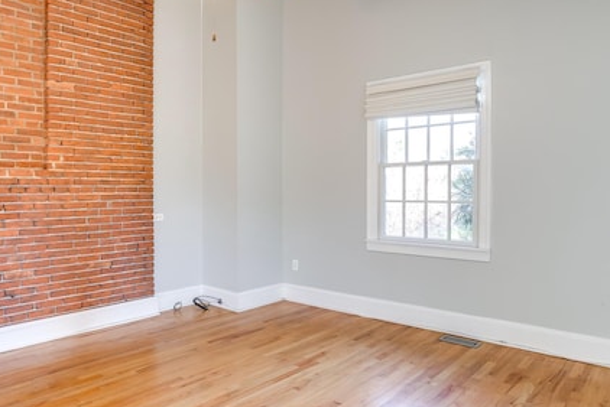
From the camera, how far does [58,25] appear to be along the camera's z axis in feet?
11.6

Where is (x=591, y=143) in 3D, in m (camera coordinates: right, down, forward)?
(1.97, -0.42, 3.33)

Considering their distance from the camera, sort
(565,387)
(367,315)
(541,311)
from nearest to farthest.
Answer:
(565,387) < (541,311) < (367,315)

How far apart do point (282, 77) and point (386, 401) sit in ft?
10.9

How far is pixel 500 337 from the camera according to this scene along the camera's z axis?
3756mm

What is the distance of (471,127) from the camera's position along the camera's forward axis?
3878mm

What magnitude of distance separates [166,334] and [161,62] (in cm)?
250

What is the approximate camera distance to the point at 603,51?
325 centimetres

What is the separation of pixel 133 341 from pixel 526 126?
3.43 m

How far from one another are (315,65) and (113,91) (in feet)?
6.48

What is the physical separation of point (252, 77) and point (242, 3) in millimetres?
712

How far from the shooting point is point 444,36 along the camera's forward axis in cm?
387

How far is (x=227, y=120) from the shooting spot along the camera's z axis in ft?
14.9

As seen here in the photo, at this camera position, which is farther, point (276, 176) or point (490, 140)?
point (276, 176)

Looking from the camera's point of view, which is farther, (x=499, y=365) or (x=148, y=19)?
(x=148, y=19)

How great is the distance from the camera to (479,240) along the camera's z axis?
382cm

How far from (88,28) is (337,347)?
129 inches

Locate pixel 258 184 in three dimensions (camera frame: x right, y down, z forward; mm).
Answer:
(-484, -205, 4722)

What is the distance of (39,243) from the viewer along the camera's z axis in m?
3.57

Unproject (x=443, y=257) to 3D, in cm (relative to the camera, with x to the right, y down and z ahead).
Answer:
(114, 44, 400)

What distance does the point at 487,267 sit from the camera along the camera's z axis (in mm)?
3790

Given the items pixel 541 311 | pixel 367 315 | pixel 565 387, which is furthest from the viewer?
pixel 367 315

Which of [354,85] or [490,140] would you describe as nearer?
[490,140]
